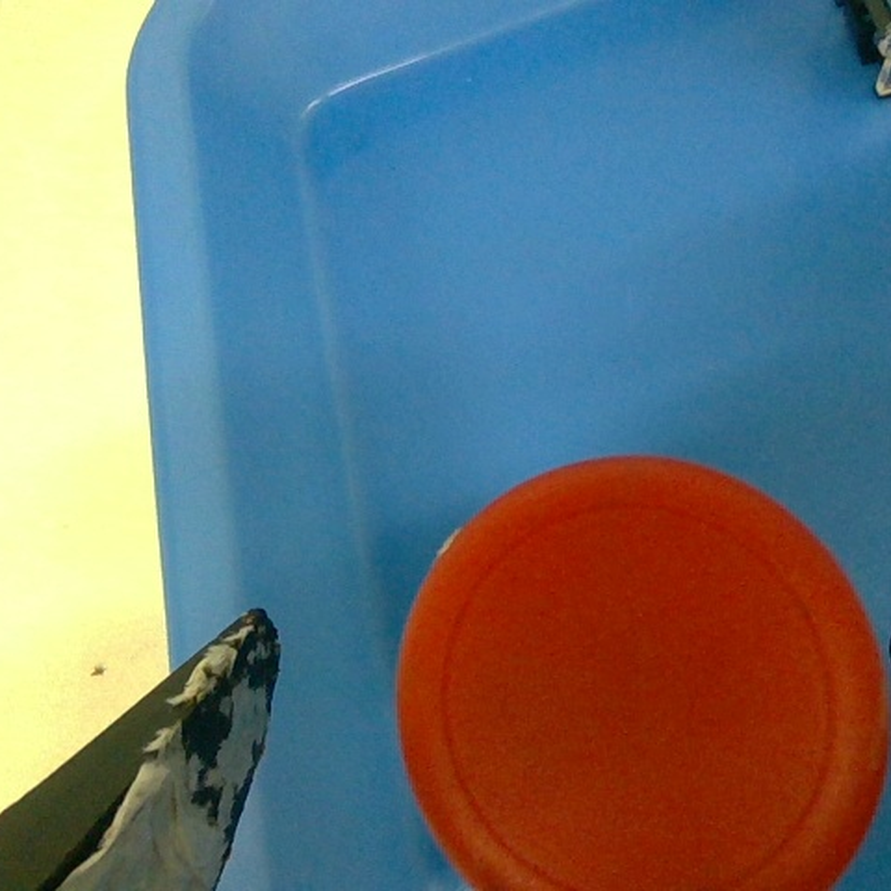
Operator question: how far should I jog the arm left/right and up/down to center on the shallow blue tray?
Left: 1.8 cm, up: 3.1 cm
Need the left-right offset of the round red cap wrt the fingertips.
Right: 0.1 cm
tcp to the shallow blue tray along the approach axis, how far
8.0 cm
